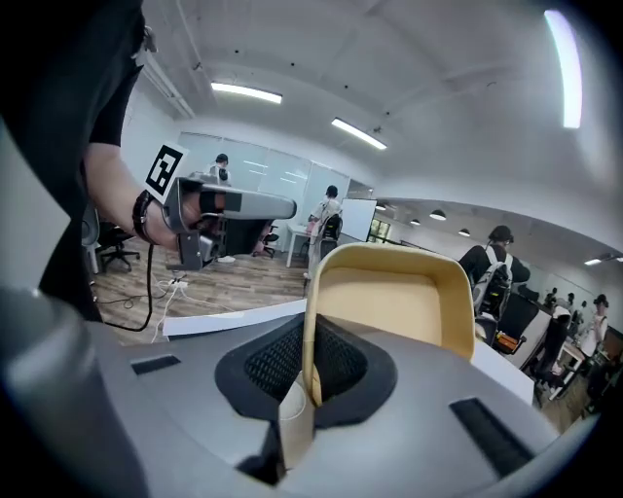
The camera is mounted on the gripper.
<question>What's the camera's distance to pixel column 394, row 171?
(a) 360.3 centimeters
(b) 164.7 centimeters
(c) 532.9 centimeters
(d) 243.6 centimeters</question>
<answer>a</answer>
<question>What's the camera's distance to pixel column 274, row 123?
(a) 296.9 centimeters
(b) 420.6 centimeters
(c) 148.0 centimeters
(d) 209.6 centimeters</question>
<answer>a</answer>
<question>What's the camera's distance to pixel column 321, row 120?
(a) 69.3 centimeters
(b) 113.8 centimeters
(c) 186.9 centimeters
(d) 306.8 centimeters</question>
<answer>d</answer>
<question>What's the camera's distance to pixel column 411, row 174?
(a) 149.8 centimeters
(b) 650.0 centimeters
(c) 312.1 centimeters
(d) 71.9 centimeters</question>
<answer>c</answer>
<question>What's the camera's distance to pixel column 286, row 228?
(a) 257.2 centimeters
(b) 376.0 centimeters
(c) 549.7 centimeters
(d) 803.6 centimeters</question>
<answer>b</answer>
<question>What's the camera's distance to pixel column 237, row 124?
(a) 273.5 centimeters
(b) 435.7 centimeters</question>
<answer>a</answer>
